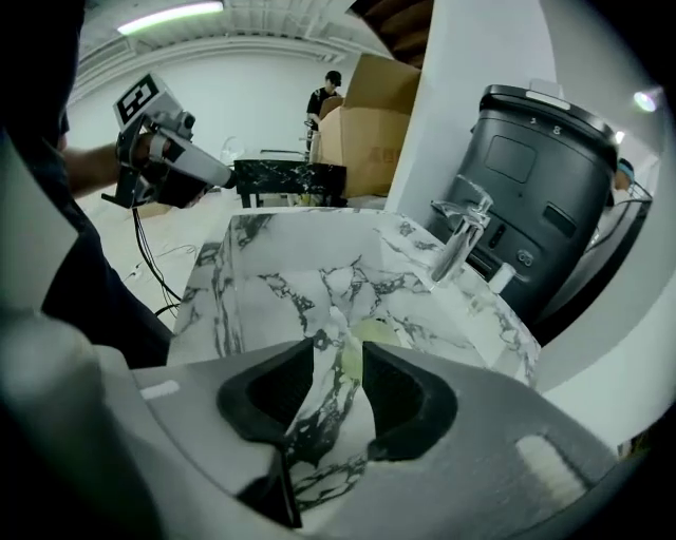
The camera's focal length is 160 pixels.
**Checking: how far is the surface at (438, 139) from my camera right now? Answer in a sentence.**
The depth is 52.0 cm.

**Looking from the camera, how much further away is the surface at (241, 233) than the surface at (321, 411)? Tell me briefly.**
Looks like 9.2 cm.

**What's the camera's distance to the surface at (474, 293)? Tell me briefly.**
Looks like 24.4 cm.

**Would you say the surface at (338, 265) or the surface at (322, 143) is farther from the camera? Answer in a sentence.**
The surface at (322, 143) sits farther back.

